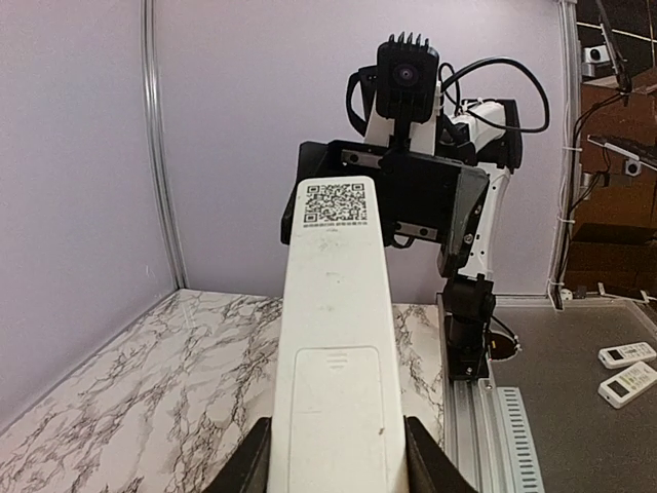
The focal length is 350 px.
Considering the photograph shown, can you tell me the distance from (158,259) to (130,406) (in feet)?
1.639

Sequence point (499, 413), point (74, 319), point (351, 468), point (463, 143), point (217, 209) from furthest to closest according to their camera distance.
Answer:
point (217, 209) → point (74, 319) → point (499, 413) → point (463, 143) → point (351, 468)

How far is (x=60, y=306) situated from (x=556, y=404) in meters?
0.939

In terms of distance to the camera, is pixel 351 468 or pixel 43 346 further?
pixel 43 346

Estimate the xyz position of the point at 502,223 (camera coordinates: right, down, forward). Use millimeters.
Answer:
(376, -68, 716)

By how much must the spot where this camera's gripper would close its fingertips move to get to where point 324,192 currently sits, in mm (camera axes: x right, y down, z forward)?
(-6, -80, 58)

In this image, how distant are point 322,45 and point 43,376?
0.922 metres

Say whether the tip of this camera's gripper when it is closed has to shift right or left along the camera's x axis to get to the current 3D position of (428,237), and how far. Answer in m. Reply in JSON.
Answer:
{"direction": "right", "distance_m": 0.067}

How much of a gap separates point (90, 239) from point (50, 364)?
292mm

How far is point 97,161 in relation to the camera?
661 millimetres

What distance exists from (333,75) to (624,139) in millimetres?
654

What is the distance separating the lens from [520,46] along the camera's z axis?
22.55 inches

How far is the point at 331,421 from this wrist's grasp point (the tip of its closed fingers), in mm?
15

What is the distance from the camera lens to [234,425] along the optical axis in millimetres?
458

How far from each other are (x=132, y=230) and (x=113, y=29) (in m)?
0.535

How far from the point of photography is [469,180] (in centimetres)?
19.7

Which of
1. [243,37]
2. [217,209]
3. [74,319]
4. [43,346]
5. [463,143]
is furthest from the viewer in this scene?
[217,209]

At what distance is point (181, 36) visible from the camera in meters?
0.732

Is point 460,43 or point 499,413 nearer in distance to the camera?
point 499,413

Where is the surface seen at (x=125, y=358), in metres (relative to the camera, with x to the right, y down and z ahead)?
(-0.433, 0.218, 0.607)

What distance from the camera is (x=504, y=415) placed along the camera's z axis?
43.2 cm

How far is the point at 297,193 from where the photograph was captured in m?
0.152

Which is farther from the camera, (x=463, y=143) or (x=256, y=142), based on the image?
(x=256, y=142)

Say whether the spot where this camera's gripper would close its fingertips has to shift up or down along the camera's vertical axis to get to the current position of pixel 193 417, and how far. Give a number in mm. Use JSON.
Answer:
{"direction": "down", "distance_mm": 202}

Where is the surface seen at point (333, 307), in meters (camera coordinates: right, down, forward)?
(-0.001, 0.017, 0.108)

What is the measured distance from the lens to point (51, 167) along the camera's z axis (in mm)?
538

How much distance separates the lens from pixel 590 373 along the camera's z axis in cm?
47.3
